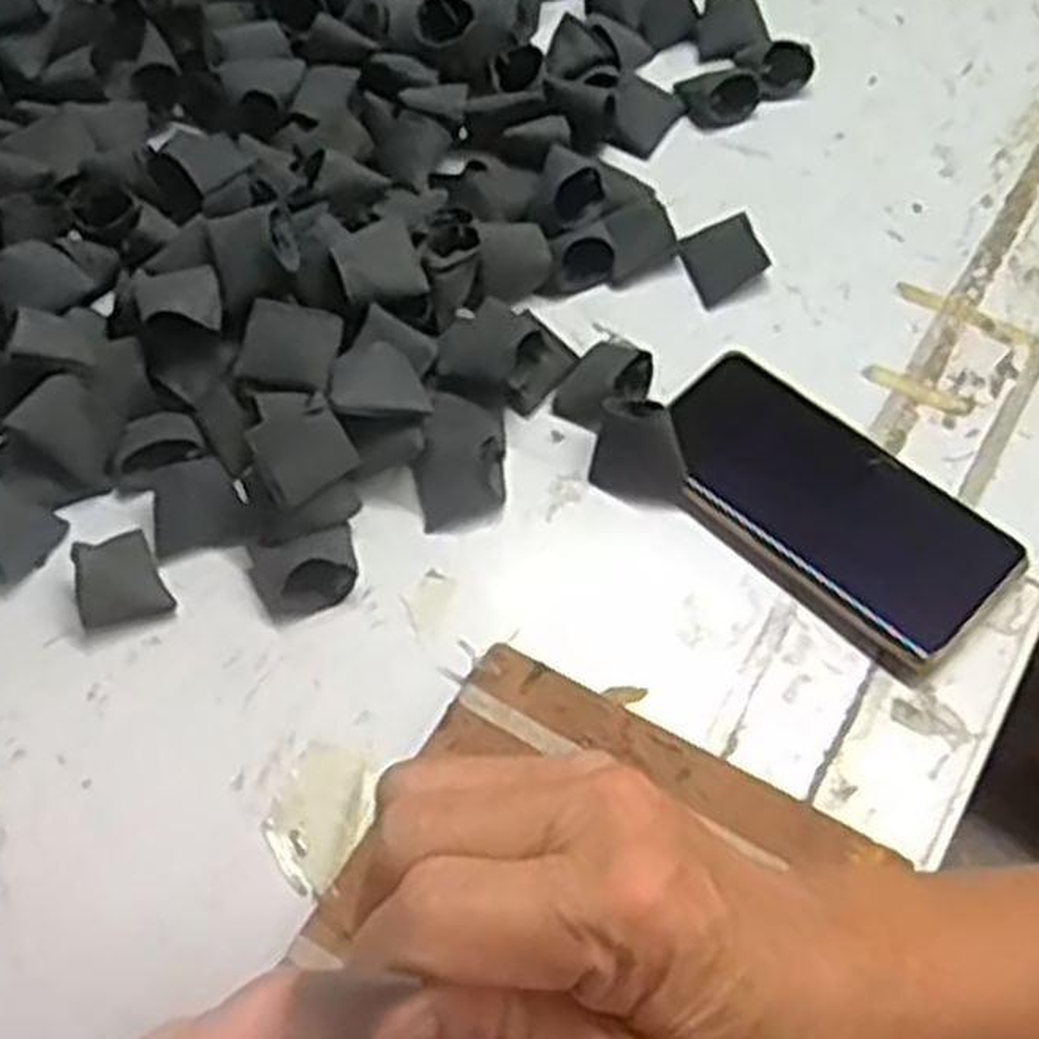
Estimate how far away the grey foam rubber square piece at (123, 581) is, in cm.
51.9
